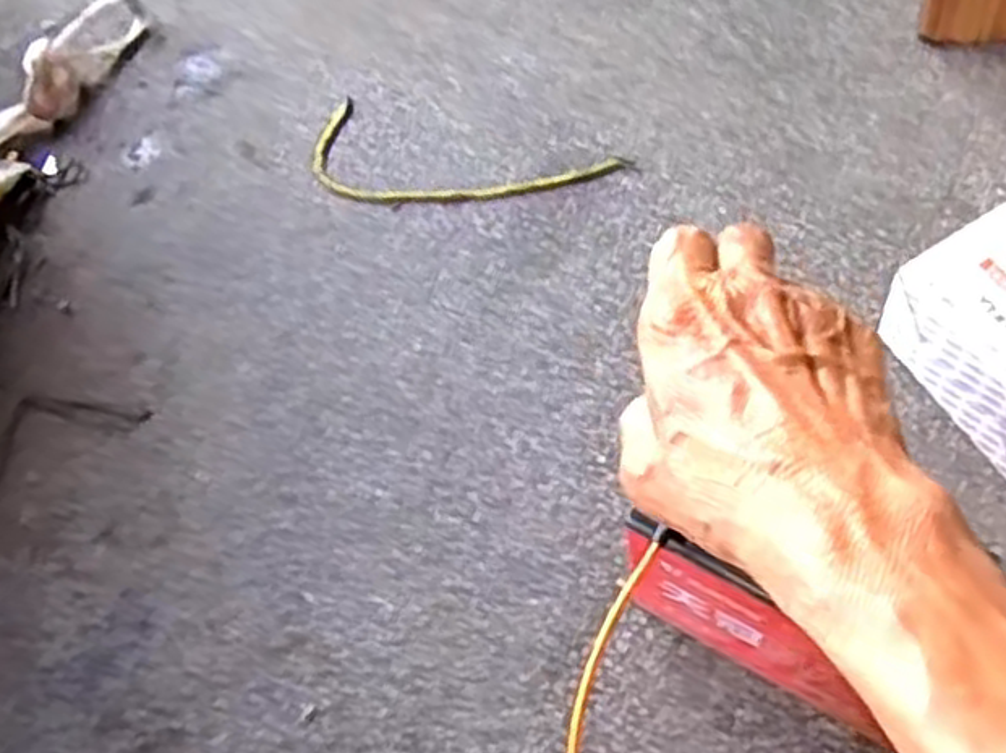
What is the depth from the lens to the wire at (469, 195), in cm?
88.3
